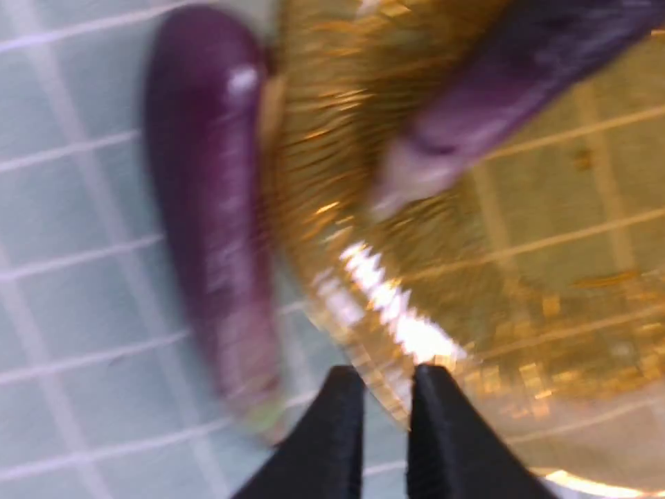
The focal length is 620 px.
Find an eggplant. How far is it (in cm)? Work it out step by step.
Pixel: (554, 39)
Edges: (481, 41), (537, 115)
Size in pixels = sqrt((537 - 481)^2 + (115 - 41)^2) = 93 px
Real size: about 3.1 cm
Depth = focal length * real size / size in pixels = 620 * 3.1 / 93 = 20.7 cm
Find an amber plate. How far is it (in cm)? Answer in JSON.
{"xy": [597, 279], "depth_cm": 25.6}
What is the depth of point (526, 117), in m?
0.21
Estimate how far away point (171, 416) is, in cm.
25.4
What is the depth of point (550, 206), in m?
0.25
